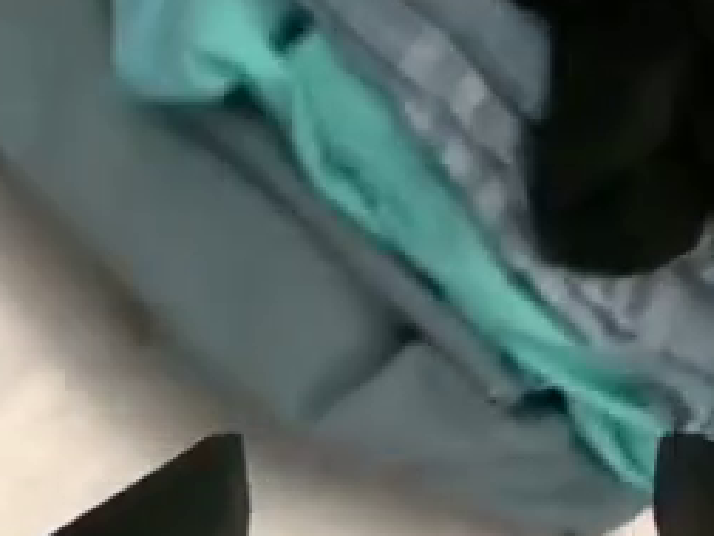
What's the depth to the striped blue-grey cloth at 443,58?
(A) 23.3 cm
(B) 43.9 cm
A
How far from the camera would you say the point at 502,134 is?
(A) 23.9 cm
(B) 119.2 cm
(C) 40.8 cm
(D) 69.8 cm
A
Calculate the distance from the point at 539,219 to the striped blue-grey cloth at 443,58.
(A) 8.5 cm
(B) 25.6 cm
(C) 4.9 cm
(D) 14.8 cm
C
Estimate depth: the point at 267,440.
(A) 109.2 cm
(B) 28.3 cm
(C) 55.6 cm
B
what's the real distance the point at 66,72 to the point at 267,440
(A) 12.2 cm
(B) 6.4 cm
A
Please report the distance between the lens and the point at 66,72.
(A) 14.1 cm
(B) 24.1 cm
B
